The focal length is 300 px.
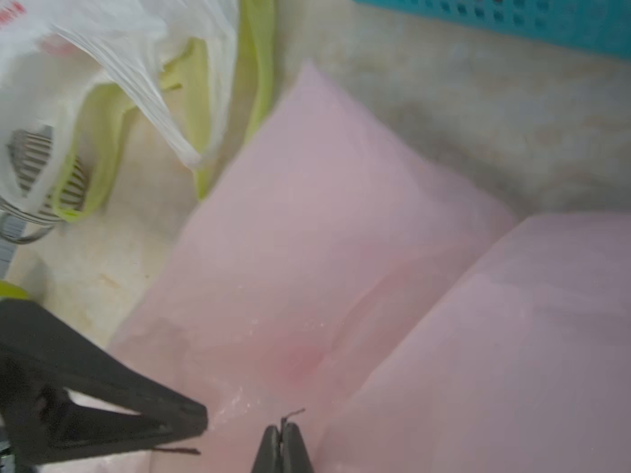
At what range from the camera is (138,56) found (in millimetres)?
214

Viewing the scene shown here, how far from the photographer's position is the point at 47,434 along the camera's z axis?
9.6 centimetres

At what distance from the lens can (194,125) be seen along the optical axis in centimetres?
24.2

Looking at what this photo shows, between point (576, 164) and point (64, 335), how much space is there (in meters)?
0.23

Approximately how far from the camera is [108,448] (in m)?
0.10

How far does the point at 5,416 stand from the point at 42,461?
2.5 cm

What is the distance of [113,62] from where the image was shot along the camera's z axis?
0.696 feet

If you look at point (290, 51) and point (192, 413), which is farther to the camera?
point (290, 51)

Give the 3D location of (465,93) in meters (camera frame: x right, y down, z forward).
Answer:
(0.087, -0.078, 0.195)

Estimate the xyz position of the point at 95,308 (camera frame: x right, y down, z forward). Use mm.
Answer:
(-245, 74, 307)

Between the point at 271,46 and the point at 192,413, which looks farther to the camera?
the point at 271,46

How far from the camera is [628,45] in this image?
15.8cm

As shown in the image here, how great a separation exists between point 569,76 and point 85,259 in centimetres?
44.9

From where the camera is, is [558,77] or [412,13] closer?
[558,77]

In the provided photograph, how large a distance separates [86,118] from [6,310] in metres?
0.31

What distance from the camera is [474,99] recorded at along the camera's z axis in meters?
0.19

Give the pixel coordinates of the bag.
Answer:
[323,251]

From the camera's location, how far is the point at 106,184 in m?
0.34
